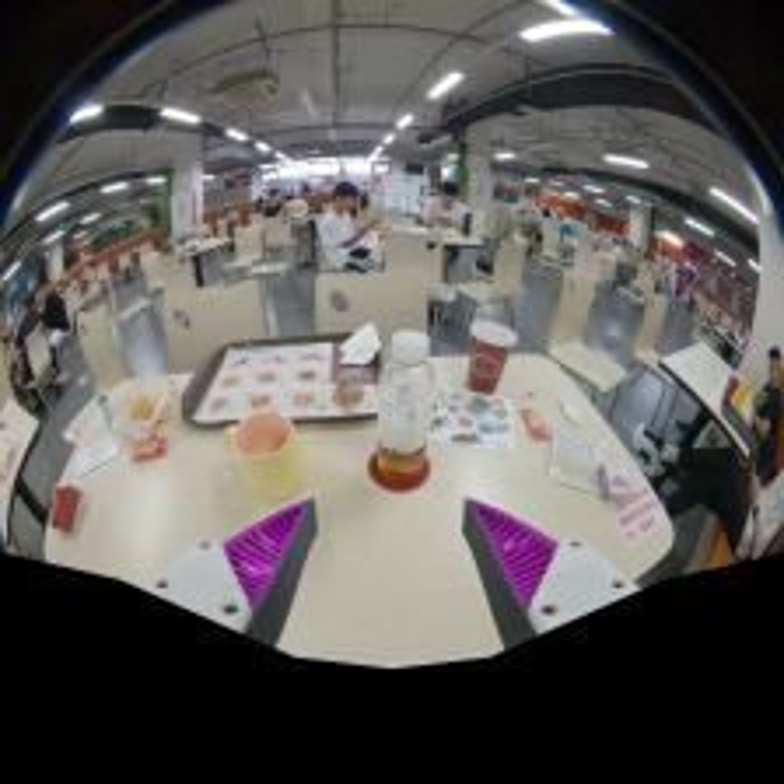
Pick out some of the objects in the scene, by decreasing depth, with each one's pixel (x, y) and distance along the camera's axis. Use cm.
1. beige chair: [250, 250]; 306.8 cm
2. beige chair: [505, 285]; 192.7 cm
3. beige chair: [565, 344]; 149.9 cm
4. beige chair: [393, 299]; 89.6 cm
5. beige chair: [204, 320]; 78.8 cm
6. crumpled white napkin: [362, 348]; 66.4 cm
7. sticker sheet: [264, 379]; 59.2 cm
8. brown serving tray: [204, 376]; 58.0 cm
9. sticker sheet: [460, 418]; 53.2 cm
10. red paper cup: [491, 341]; 51.9 cm
11. red sauce packet: [537, 428]; 51.3 cm
12. food wrapper: [145, 407]; 45.2 cm
13. yellow mug: [267, 453]; 41.9 cm
14. red sauce packet: [152, 449]; 41.0 cm
15. clear bottle: [407, 383]; 32.6 cm

